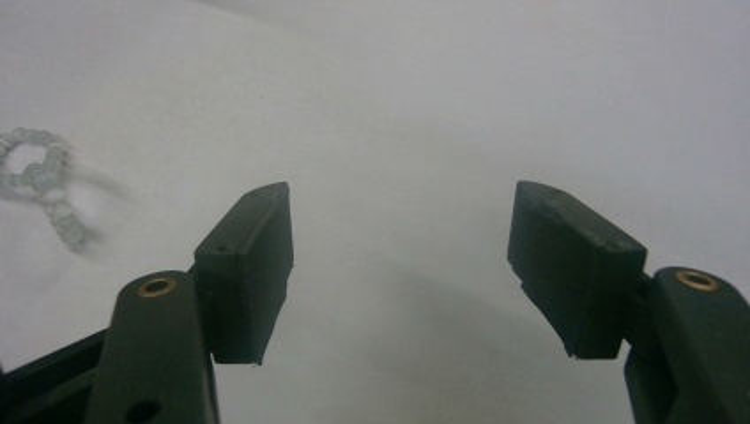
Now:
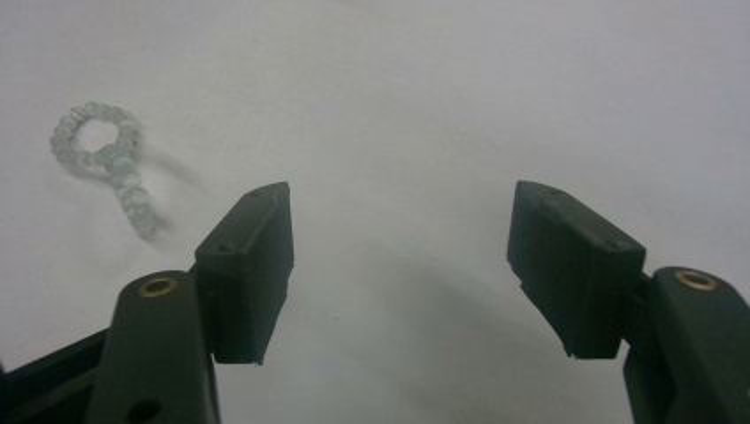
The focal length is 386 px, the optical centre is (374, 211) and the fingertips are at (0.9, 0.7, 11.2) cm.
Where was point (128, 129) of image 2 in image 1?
[56, 151]
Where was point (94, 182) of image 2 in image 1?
[24, 203]
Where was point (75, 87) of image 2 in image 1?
[4, 114]
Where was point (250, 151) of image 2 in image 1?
[178, 162]
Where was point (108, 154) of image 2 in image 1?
[31, 172]
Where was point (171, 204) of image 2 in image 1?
[100, 216]
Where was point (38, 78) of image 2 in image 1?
out of view
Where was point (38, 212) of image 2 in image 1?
out of view
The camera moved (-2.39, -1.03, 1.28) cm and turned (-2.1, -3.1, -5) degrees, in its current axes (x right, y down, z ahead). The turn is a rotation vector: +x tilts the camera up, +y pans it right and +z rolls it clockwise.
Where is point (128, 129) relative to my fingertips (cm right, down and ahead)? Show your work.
Same point in image 1: (56, 151)
Lens distortion: small
Without the rotation = (56, 151) rotated by (2.1, 3.1, 5) degrees = (94, 113)
Shift in x = 94 - 128 = -34 px
Pixels from centre = 94 - 374 = -280 px
Depth = (focal length * move right - pixels from centre * move ahead) / shift = (386 * (-2.39) - (-280) * 1.28) / (-34) = (-922.54 - (-358.4)) / (-34) = -564.14 / (-34) = 16.6 cm
Right of the camera = (x - centre x) * depth / focal length = (128 - 374) * 16.6 / 386 = -10.6 cm
Down from the camera = (y - centre y) * depth / focal length = (129 - 211) * 16.6 / 386 = -3.5 cm
From the fingertips = (right, down, depth) - fingertips = (-10.6, -3.5, 16.6) - (0.9, 0.7, 11.2) = (-11.5, -4.2, 5.4) cm
Would the fingertips close on that exact spot? no
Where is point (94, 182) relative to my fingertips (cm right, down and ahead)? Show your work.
Same point in image 1: (24, 203)
Lens distortion: small
Without the rotation = (24, 203) rotated by (2.1, 3.1, 5) degrees = (62, 161)
Shift in x = 62 - 94 = -32 px
Pixels from centre = 62 - 374 = -312 px
Depth = (focal length * move right - pixels from centre * move ahead) / shift = (386 * (-2.39) - (-312) * 1.28) / (-32) = (-922.54 - (-399.36)) / (-32) = -523.18 / (-32) = 16.3 cm
Right of the camera = (x - centre x) * depth / focal length = (94 - 374) * 16.3 / 386 = -11.8 cm
Down from the camera = (y - centre y) * depth / focal length = (182 - 211) * 16.3 / 386 = -1.2 cm
From the fingertips = (right, down, depth) - fingertips = (-11.8, -1.2, 16.3) - (0.9, 0.7, 11.2) = (-12.7, -1.9, 5.1) cm
Would the fingertips close on that exact spot? no
